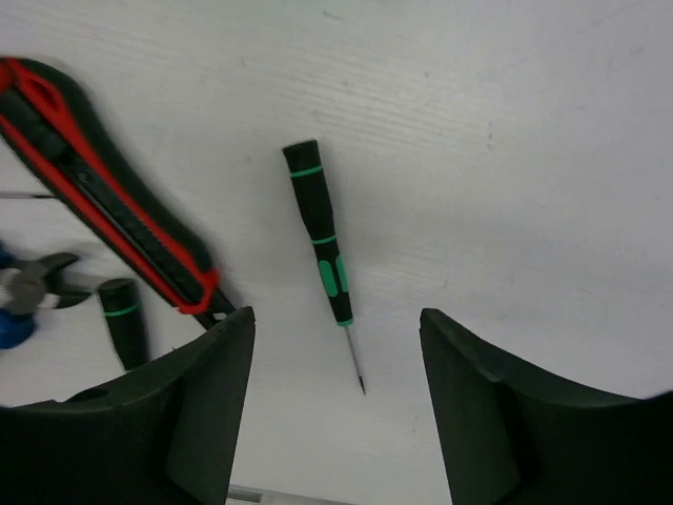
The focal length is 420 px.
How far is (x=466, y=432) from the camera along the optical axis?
0.320ft

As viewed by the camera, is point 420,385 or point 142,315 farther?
point 420,385

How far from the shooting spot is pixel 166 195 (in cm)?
20.5

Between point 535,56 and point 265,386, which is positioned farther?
point 265,386

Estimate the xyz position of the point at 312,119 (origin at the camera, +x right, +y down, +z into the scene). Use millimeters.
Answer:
(-14, -66, 201)

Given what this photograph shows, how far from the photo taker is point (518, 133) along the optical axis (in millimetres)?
209

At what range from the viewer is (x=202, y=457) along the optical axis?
94mm

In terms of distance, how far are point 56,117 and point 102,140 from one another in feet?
0.062

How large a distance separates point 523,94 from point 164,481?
0.215 meters

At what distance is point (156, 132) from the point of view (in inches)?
7.78

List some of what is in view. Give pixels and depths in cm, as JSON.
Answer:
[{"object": "green-black precision screwdriver", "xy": [321, 237], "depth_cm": 20.4}, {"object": "red-and-black utility knife", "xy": [105, 200], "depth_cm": 19.2}]

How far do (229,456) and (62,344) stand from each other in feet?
0.528

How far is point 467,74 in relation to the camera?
200 millimetres

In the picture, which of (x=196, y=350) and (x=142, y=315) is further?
(x=142, y=315)

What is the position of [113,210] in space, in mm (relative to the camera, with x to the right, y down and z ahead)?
(-108, -21, 194)

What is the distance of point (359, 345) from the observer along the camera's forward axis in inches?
9.21

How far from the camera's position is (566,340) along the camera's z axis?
0.790ft

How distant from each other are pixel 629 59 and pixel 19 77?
28.1 cm
